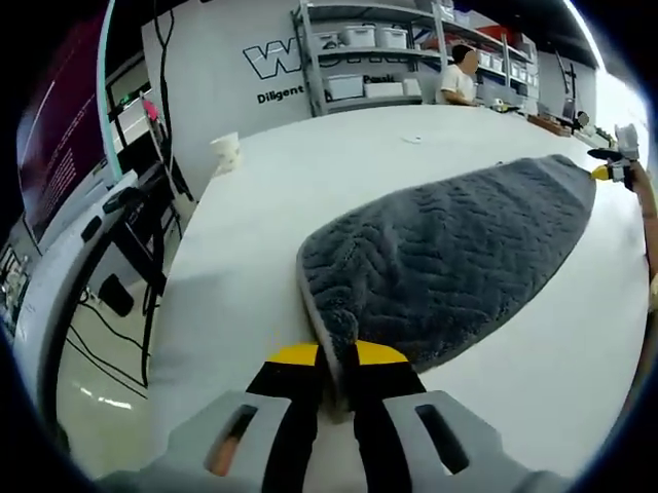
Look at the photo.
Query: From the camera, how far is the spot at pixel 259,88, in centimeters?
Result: 188.9 centimeters
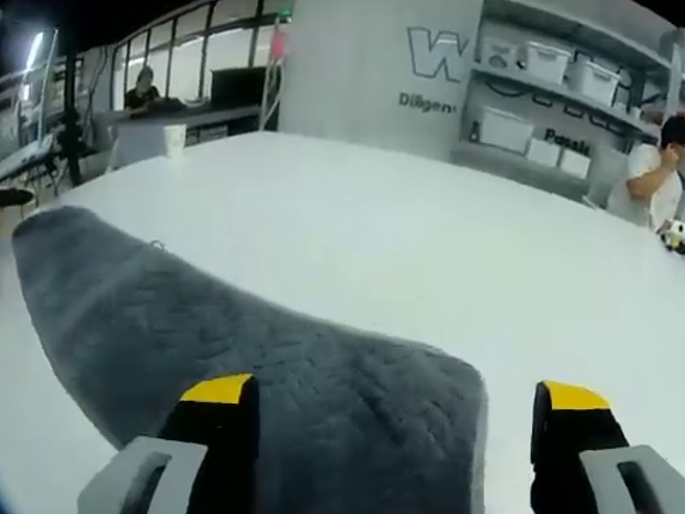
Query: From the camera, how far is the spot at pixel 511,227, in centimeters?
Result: 47.3 centimeters
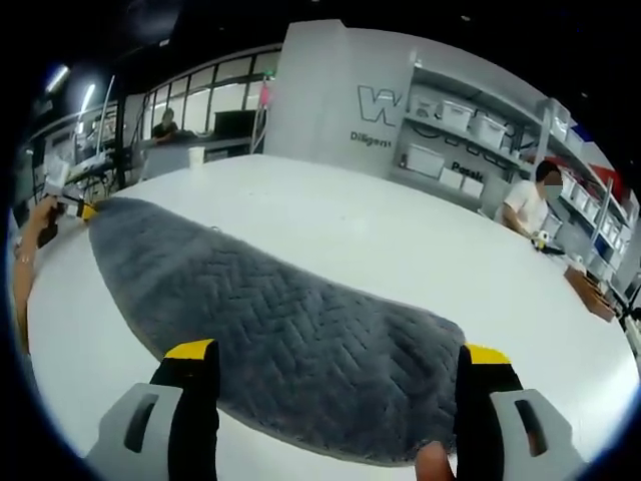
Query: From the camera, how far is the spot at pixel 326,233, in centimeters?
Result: 36.9 centimeters
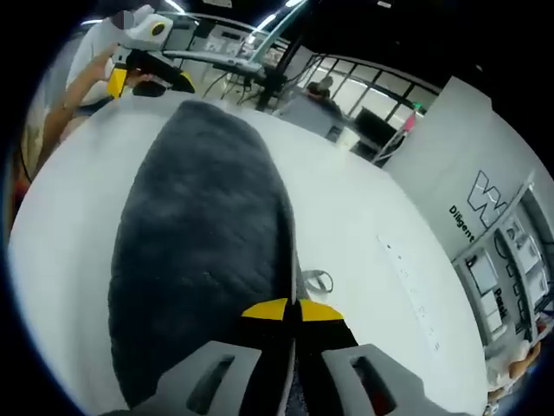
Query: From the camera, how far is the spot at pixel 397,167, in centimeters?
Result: 227.1 centimeters
